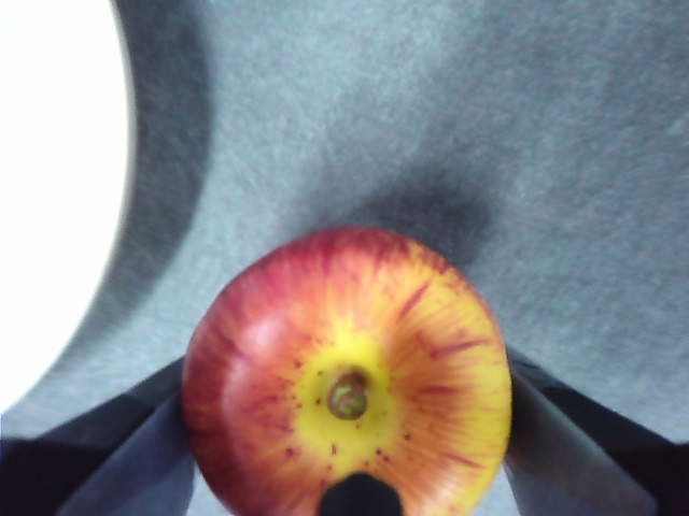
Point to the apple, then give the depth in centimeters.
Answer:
(345, 366), 9.0 centimeters

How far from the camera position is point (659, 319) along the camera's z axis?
0.150 m

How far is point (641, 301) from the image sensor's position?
15.0 cm

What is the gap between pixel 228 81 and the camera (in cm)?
14.9

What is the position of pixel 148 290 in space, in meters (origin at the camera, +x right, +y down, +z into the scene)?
(-0.067, 0.011, 0.159)

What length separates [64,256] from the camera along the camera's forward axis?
14.5 centimetres

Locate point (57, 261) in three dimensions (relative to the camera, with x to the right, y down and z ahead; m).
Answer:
(-0.089, 0.002, 0.147)

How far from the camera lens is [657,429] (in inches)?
6.08

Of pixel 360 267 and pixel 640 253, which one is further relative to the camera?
pixel 640 253

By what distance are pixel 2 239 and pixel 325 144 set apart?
0.353 ft

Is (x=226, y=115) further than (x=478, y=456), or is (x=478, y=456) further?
(x=226, y=115)

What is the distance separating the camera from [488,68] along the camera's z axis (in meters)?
0.145

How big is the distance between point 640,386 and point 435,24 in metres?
0.128

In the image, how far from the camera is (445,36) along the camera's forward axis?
14.4 centimetres

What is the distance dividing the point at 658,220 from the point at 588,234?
0.021 meters

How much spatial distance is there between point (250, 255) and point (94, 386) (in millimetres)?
70

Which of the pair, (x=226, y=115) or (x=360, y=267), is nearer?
(x=360, y=267)

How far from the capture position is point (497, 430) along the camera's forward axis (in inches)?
3.69
